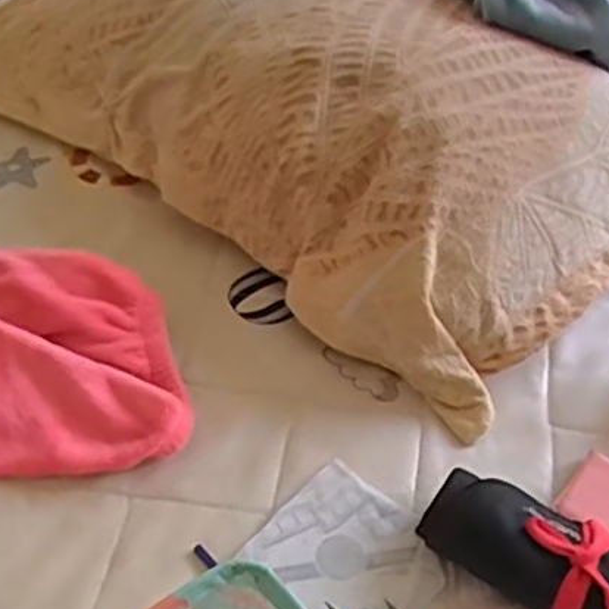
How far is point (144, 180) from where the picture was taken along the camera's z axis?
841 millimetres

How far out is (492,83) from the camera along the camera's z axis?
28.64 inches

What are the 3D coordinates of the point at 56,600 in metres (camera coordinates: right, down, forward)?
(-0.170, 0.204, 0.573)

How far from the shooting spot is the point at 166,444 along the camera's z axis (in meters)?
0.632

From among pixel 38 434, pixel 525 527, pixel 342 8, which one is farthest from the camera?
pixel 342 8

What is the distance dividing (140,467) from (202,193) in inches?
10.57

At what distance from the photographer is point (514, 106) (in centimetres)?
72.0

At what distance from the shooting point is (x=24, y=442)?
62.9 cm

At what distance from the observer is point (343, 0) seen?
789mm

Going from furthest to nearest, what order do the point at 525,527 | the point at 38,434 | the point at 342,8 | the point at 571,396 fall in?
the point at 342,8 > the point at 571,396 > the point at 38,434 > the point at 525,527

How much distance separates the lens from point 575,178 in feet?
2.330

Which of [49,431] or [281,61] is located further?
[281,61]

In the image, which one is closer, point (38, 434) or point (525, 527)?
point (525, 527)

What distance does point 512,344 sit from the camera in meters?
0.685

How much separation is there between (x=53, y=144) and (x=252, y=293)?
11.37 inches

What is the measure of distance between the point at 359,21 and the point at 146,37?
0.210 meters

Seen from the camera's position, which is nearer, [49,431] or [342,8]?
[49,431]

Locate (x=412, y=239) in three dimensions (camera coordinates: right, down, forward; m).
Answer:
(0.084, -0.051, 0.660)

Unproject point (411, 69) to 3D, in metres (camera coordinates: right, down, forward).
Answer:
(0.091, -0.199, 0.729)

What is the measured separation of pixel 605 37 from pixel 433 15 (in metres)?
0.158

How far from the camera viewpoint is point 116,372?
25.61 inches

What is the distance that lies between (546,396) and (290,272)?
0.800 ft

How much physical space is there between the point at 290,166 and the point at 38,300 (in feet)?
0.766
